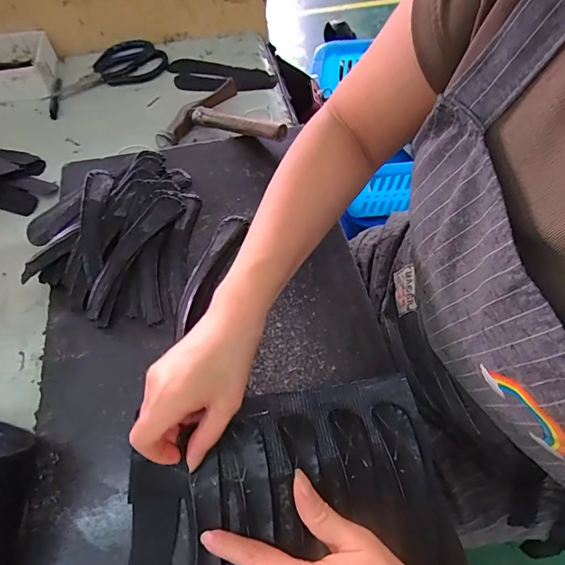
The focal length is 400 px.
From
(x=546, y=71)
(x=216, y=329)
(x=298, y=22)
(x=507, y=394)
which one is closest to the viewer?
(x=546, y=71)

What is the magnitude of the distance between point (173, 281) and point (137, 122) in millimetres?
318

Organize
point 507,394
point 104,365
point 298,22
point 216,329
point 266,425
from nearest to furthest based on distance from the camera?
point 507,394 → point 216,329 → point 266,425 → point 104,365 → point 298,22

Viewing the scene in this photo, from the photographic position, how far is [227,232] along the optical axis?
41.0 cm

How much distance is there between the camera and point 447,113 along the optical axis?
0.23m

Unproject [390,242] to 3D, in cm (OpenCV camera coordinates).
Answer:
(13.2, -4.9, 48.9)

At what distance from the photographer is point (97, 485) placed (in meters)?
0.30

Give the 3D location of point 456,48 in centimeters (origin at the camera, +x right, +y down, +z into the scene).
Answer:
(9.9, -13.3, 22.8)

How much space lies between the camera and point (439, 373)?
387 mm

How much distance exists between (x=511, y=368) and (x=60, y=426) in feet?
1.09

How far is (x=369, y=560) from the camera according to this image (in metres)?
0.24

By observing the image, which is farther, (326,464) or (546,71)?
(326,464)

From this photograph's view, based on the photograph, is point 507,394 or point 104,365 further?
point 104,365

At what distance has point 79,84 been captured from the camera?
1.910ft

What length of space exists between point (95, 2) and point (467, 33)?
560 millimetres

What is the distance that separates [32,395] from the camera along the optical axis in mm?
368

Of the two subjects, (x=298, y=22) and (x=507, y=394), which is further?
(x=298, y=22)

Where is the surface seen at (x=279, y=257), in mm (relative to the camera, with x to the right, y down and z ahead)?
(-2, -19, 308)

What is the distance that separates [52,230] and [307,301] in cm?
27.9

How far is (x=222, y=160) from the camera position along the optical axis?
1.544 feet

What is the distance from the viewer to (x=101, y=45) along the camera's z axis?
64.8 centimetres

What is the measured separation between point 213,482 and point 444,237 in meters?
0.24

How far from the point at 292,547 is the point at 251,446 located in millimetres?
72
